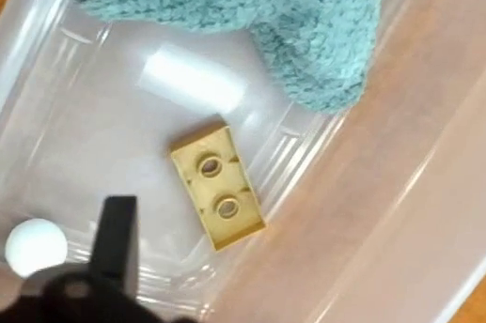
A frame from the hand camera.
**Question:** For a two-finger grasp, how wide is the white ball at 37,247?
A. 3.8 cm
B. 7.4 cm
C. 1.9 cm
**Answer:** A. 3.8 cm

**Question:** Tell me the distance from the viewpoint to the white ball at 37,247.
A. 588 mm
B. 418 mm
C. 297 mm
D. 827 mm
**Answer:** B. 418 mm

